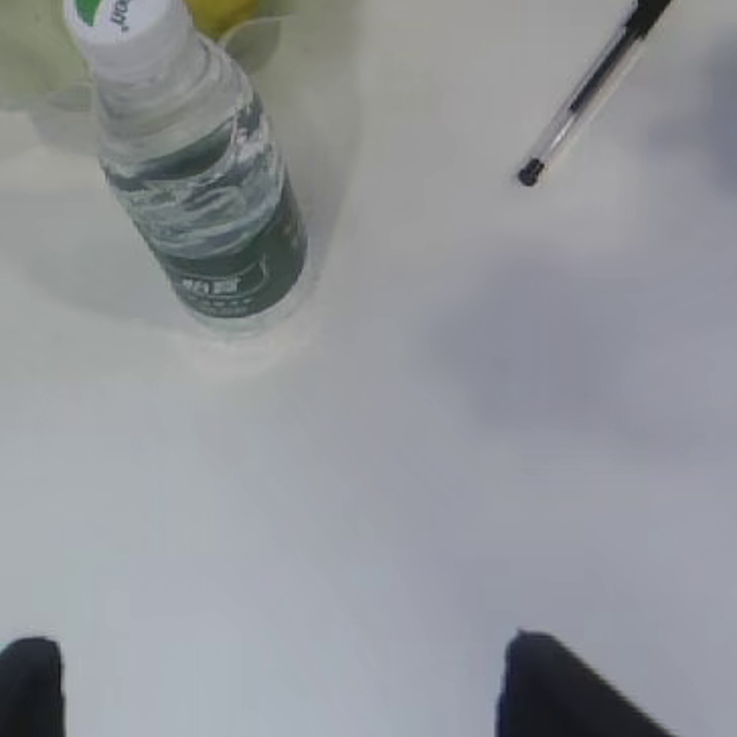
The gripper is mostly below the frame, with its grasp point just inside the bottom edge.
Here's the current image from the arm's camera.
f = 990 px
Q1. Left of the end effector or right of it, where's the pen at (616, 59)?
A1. right

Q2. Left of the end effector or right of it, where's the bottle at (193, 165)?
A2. left

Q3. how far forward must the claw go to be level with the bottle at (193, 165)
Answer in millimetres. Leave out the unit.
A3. 219

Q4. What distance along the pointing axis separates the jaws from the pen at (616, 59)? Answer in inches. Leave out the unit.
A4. 14.4

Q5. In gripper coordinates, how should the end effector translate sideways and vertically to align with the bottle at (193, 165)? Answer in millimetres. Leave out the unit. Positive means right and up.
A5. -25, 44

